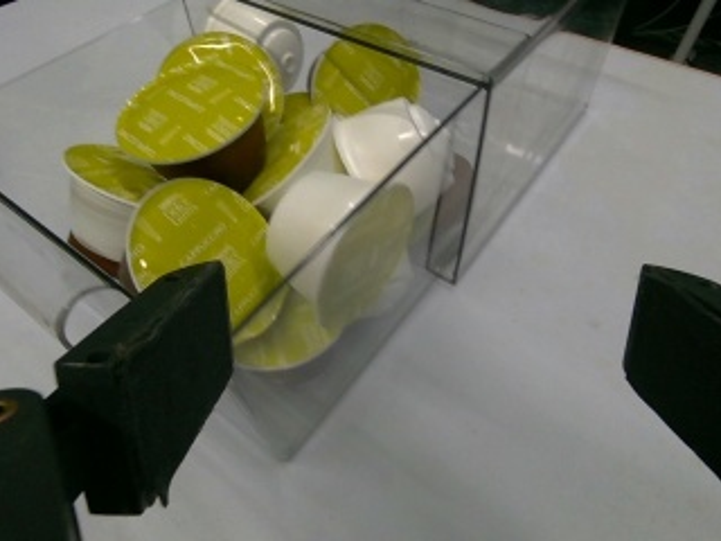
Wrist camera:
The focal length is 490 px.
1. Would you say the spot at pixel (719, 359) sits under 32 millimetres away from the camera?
No
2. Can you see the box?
Yes
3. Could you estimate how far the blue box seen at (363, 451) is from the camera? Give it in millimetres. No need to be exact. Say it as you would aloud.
No blue box in view
